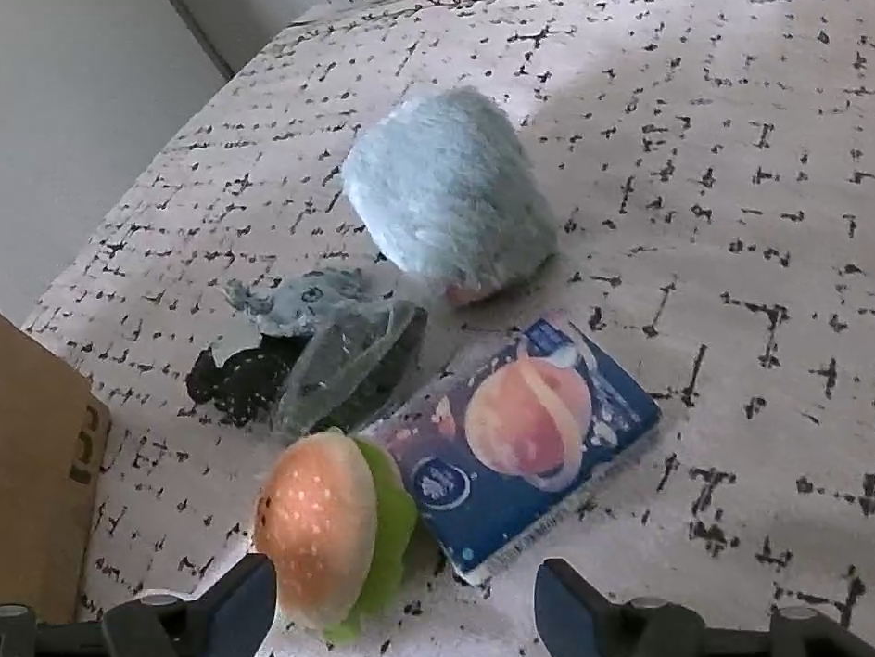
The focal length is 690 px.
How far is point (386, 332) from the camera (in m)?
0.23
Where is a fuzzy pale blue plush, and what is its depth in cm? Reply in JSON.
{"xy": [438, 178], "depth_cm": 23.7}
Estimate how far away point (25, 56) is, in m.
1.18
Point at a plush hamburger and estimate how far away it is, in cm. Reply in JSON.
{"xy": [336, 513], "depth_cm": 18.8}
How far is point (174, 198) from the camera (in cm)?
49.5
